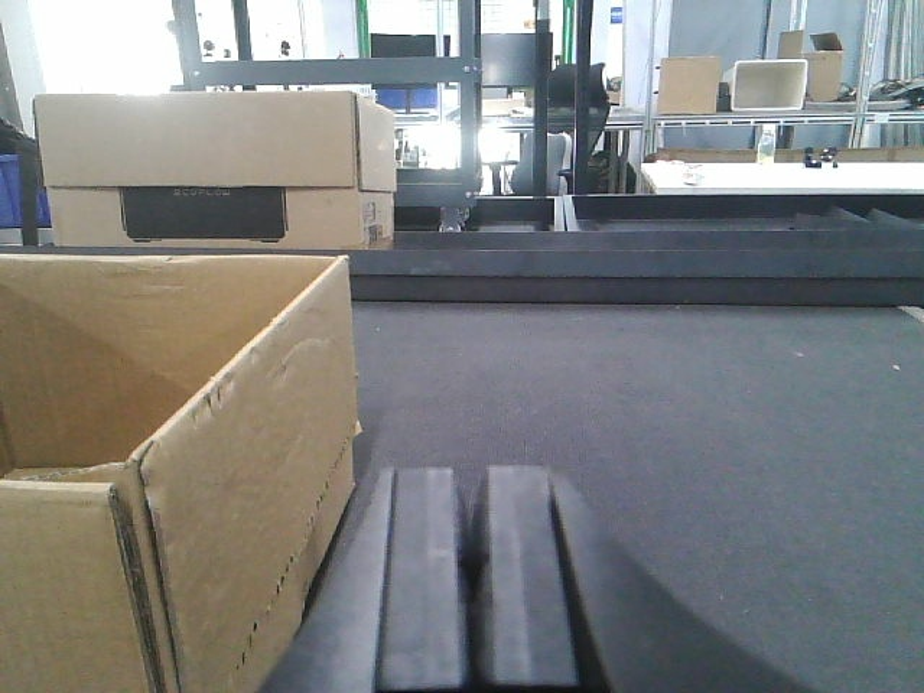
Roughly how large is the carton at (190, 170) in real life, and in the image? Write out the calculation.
Real span ≈ 52.7 cm
Edge pixels: (44, 170), (394, 170)
Span in the image = 394 - 44 = 350 px
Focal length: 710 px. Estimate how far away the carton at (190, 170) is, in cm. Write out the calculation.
Distance = focal length × real span / span in the image = 710 × 52.7 / 350 = 106.9 cm
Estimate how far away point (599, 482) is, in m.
0.585
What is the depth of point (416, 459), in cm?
62.6
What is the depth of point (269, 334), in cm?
36.3
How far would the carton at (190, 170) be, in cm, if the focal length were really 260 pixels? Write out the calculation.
Distance = focal length × real span / span in the image = 260 × 52.7 / 350 = 39.1 cm
